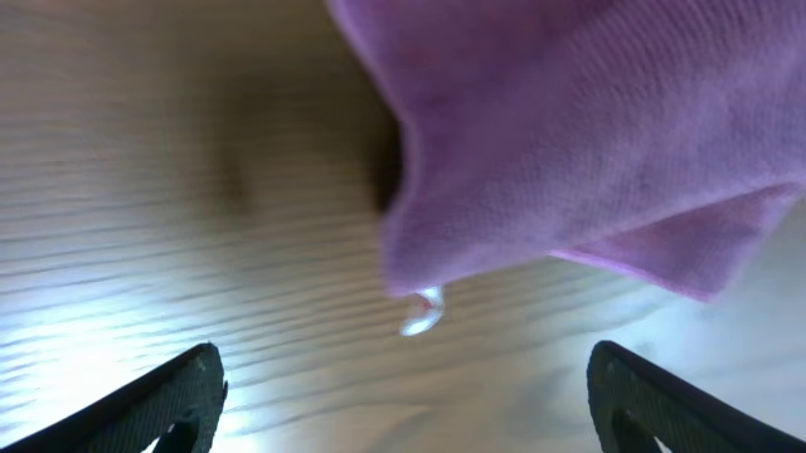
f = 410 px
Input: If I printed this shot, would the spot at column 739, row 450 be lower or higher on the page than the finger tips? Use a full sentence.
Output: The spot at column 739, row 450 is lower in the shot.
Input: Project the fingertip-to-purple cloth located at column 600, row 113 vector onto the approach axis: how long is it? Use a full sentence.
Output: The remaining forward travel before the fingers are even with the purple cloth located at column 600, row 113 is 3 centimeters.
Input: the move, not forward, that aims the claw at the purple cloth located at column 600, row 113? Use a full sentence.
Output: The in-plane displacement between the gripper axis and the purple cloth located at column 600, row 113 amounts to 5 centimeters right and 5 centimeters up.
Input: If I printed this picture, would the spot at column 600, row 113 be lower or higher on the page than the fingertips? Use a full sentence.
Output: The spot at column 600, row 113 is higher in the picture.
